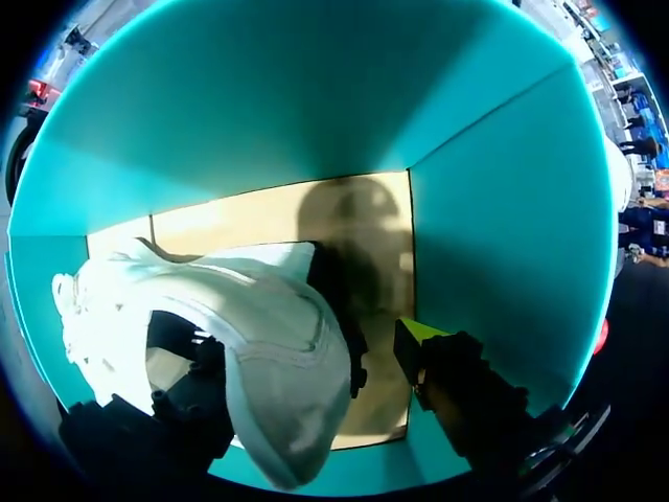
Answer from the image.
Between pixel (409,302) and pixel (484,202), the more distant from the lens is pixel (409,302).
